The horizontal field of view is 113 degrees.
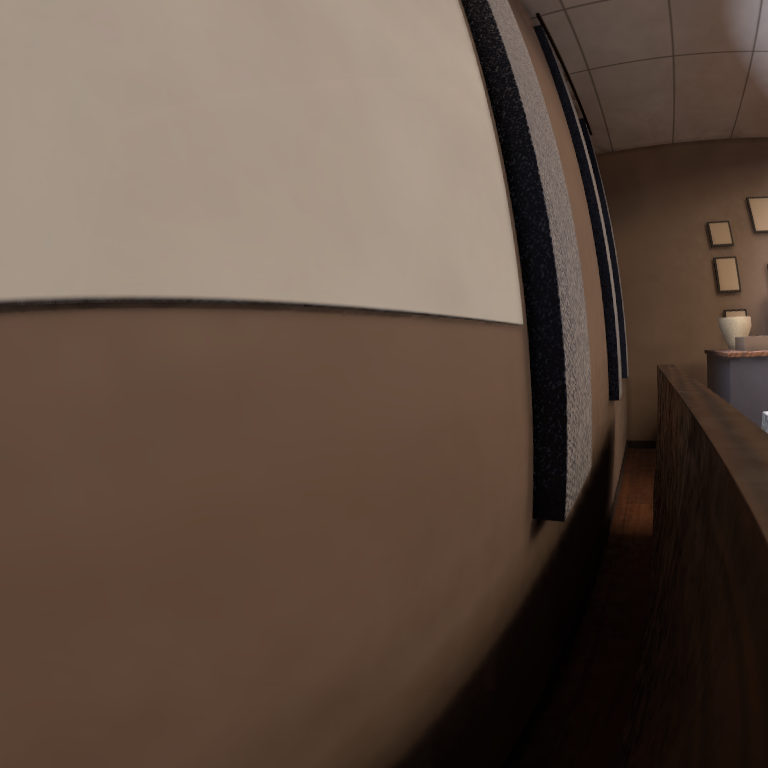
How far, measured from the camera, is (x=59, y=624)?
0.262 feet

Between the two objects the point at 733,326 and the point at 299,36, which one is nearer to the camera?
the point at 299,36

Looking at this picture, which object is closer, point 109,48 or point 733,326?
point 109,48

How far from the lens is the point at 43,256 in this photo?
0.083 m

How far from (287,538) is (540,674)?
2.717 feet

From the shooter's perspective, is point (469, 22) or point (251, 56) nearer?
point (251, 56)

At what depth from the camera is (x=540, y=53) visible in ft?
3.769

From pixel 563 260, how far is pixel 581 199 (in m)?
0.964

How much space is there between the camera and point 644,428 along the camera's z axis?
2.854 meters

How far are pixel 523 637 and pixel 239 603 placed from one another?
0.527 metres

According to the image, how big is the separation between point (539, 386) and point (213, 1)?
0.476 meters

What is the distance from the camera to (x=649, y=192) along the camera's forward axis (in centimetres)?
255.9

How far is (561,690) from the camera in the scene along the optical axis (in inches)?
29.77

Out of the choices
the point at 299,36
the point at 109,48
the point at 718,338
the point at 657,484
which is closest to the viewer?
the point at 109,48

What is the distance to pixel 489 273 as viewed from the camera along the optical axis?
347mm

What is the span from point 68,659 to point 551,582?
2.350ft

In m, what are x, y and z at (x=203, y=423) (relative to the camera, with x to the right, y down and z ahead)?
(-0.068, 0.015, 0.135)

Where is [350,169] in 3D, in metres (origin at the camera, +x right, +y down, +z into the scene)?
(-0.019, -0.121, 0.196)

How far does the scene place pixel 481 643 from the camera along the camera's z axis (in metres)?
0.347

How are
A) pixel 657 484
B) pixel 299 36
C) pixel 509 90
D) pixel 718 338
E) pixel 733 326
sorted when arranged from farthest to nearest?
pixel 718 338 > pixel 733 326 > pixel 657 484 > pixel 509 90 > pixel 299 36

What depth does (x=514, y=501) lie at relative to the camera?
406 mm

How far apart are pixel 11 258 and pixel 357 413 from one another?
0.562 feet

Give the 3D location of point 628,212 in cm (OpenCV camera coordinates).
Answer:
(214.2, -150.2, 271.6)
